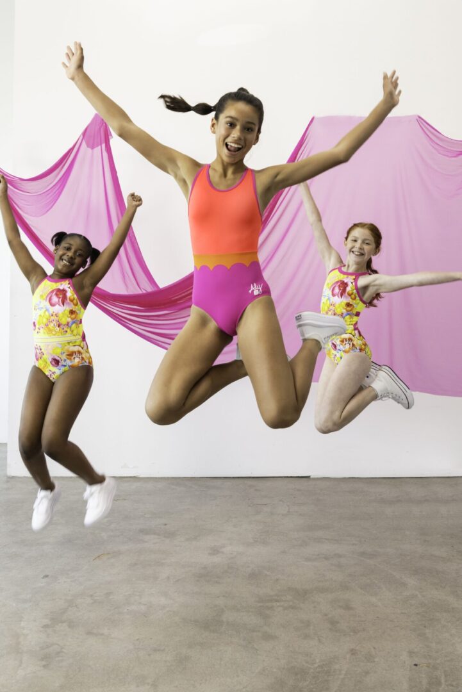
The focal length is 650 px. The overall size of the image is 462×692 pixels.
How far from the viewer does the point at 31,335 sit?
16.2 feet

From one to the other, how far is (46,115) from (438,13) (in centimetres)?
301

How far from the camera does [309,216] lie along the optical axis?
4230mm

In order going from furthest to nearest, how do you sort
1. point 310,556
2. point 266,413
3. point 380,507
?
point 380,507 > point 310,556 > point 266,413

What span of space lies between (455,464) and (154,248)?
9.23 feet

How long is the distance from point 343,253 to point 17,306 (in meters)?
2.48

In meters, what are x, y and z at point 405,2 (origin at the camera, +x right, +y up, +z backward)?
(1.29, 2.53, -4.75)

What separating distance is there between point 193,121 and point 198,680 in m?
3.80

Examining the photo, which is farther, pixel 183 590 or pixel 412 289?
pixel 412 289

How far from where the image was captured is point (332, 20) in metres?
4.77

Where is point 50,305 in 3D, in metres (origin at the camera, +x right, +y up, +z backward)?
(-0.94, 0.21, -3.36)

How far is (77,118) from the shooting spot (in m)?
4.86

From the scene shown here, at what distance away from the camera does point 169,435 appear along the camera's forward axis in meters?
4.94

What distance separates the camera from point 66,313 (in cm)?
336

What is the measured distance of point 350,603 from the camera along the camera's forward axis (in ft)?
9.27

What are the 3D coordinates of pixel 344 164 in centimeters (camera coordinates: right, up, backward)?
(84, 133, -476)

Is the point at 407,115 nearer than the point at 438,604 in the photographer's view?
No

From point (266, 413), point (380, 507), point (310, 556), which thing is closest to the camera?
point (266, 413)

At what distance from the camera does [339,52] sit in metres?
4.76

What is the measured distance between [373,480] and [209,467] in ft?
4.08

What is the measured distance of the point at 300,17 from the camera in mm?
4773

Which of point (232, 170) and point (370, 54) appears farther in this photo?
point (370, 54)

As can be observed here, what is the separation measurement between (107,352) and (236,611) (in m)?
2.58
